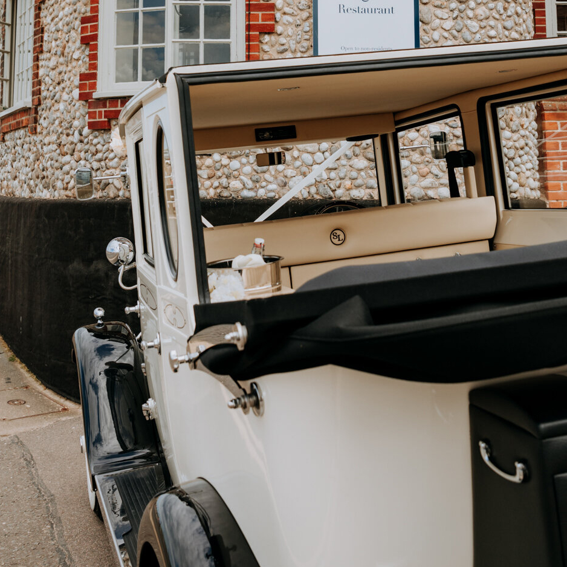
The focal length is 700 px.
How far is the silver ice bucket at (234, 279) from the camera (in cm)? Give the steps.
Edge pixels: (208, 282), (280, 275)
True size ≈ 21.1 cm
Apparent size = sqrt((280 - 208)^2 + (282 - 275)^2) = 72 px
Distance = focal length * true size / apparent size = 700 * 21.1 / 72 = 205.1 cm
